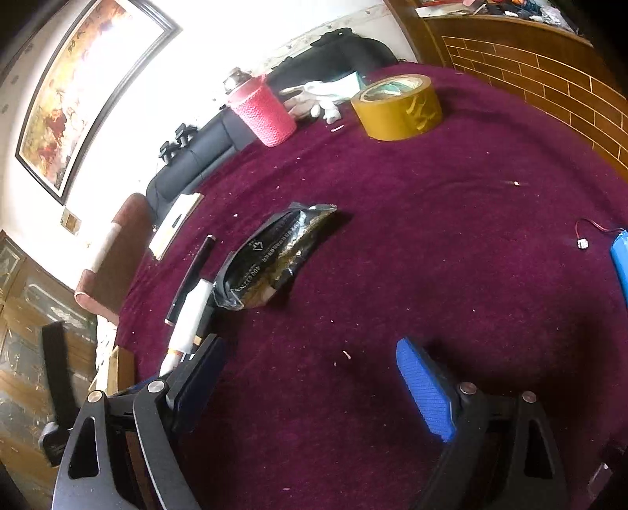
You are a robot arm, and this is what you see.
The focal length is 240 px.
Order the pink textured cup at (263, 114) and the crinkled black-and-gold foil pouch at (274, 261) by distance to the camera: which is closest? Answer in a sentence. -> When the pink textured cup at (263, 114) and the crinkled black-and-gold foil pouch at (274, 261) are compared by distance to the camera, the closer is the crinkled black-and-gold foil pouch.
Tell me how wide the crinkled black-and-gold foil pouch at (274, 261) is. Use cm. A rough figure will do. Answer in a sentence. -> The width across the crinkled black-and-gold foil pouch at (274, 261) works out to 5 centimeters.
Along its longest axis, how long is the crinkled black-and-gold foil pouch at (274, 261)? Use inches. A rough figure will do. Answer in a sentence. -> Measured along its longest side, the crinkled black-and-gold foil pouch at (274, 261) is about 5 inches.
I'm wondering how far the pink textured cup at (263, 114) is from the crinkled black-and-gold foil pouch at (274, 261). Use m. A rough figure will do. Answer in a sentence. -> A string stretched from the crinkled black-and-gold foil pouch at (274, 261) to the pink textured cup at (263, 114) would measure 0.34 meters.
